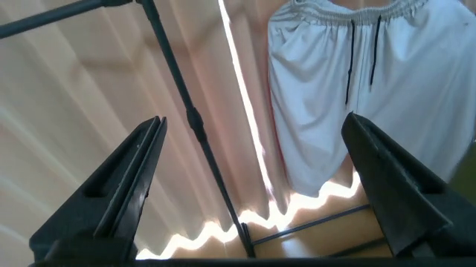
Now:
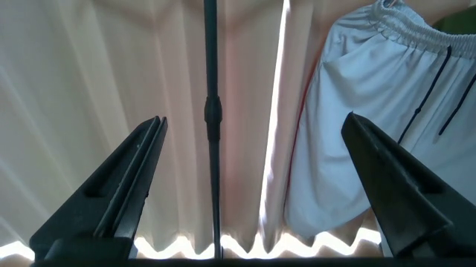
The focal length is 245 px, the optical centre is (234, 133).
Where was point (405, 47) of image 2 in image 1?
[324, 27]
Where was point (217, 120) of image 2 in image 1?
[200, 126]
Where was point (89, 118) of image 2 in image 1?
[102, 151]
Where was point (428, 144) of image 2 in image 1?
[366, 94]
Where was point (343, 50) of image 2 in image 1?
[283, 39]
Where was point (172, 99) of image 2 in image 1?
[163, 115]
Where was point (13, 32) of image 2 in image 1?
[26, 104]
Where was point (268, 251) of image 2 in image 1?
[284, 213]
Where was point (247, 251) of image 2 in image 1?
[266, 219]
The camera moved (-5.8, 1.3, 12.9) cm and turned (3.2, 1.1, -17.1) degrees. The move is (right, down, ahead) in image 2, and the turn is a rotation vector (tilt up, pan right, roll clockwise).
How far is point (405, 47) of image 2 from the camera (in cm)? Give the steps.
Match in image 1: (324, 27)
Lens distortion: small
With the camera's turn undone = (324, 27) rotated by (-3.2, -1.1, 17.1) degrees = (342, 73)
Disparity in x = 342 - 405 = -63 px
Pixels from centre = 342 - 234 = 108 px
Depth = (focal length * move right - pixels from centre * move ahead) / disparity = (245 * (-5.8) - 108 * 12.9) / (-63) = (-1421 - 1393.2) / (-63) = -2814.2 / (-63) = 44.7 cm
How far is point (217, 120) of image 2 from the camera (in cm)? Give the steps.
Match in image 1: (200, 126)
Lens distortion: small
With the camera's turn undone = (200, 126) rotated by (-3.2, -1.1, 17.1) degrees = (197, 129)
Disparity in x = 197 - 217 = -20 px
Pixels from centre = 197 - 234 = -37 px
Depth = (focal length * move right - pixels from centre * move ahead) / disparity = (245 * (-5.8) - (-37) * 12.9) / (-20) = (-1421 - (-477.3)) / (-20) = -943.7 / (-20) = 47.2 cm
